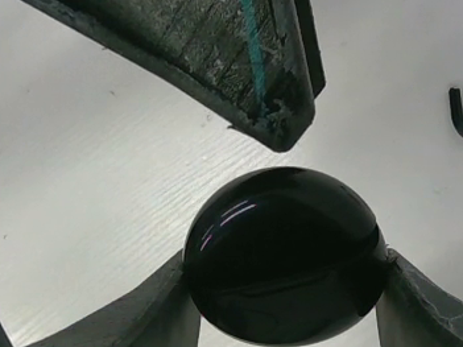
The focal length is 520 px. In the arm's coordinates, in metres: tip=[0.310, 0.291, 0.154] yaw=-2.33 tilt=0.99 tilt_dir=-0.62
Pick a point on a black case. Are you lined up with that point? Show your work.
Black case: pixel (284, 257)
Where the gripper would land if lowered vertically: (290, 257)
Gap right in the picture: about 0.007 m
Gap up in the picture: about 0.001 m
Picture right, in the arm's axes = (cos(yaw), sin(yaw)) = (cos(-2.33), sin(-2.33)) = (-0.688, -0.725)
Picture up, in the arm's axes = (-sin(yaw), cos(yaw)) = (0.725, -0.688)
Move = gap right * picture right + gap up * picture up = 0.007 * (-0.688, -0.725) + 0.001 * (0.725, -0.688) = (-0.004, -0.006) m
Goal = tip + move = (0.310, 0.291) + (-0.004, -0.006) = (0.306, 0.285) m
Length of the move = sqrt((-0.004)^2 + (-0.006)^2) = 0.007 m
Lined up (within 0.02 m)? 0.007 < 0.02, so yes
